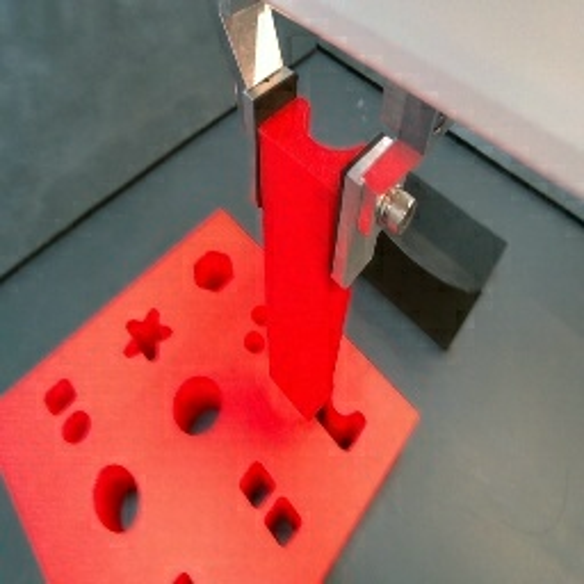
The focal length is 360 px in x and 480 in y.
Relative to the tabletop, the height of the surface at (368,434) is 48 millimetres.
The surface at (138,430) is 49 millimetres above the tabletop.
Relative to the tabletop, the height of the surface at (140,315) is 49 millimetres.
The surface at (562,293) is 0 millimetres above the tabletop.
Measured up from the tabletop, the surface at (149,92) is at 49 millimetres.
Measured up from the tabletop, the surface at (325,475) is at 48 millimetres.
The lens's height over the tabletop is 299 millimetres.
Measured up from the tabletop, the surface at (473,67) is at 266 millimetres.
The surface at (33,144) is 59 millimetres above the tabletop.
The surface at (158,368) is 49 millimetres above the tabletop.
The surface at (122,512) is 0 millimetres above the tabletop.
